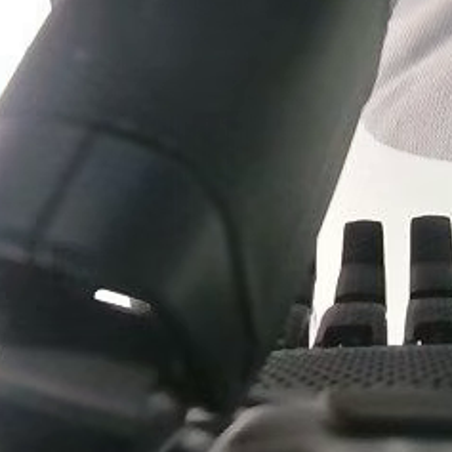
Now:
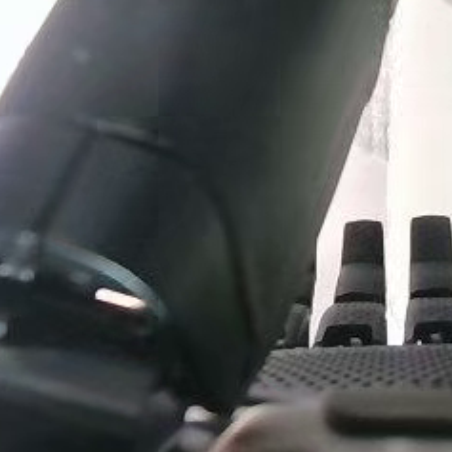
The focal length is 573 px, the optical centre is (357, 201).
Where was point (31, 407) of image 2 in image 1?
on the gripper
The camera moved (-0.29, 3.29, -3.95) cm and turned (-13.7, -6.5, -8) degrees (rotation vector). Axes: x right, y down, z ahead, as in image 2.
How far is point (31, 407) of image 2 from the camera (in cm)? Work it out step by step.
In image 1: it moves with the camera, so can't triangulate
Estimated depth ≈ 5.6 cm
